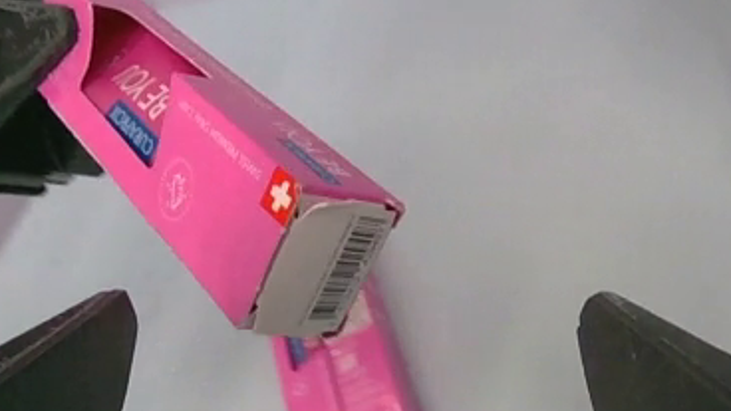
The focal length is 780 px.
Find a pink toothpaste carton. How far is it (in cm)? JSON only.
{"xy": [372, 378], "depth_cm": 47.3}
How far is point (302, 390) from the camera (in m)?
0.495
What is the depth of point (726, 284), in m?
0.439
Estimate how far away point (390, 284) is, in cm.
55.3
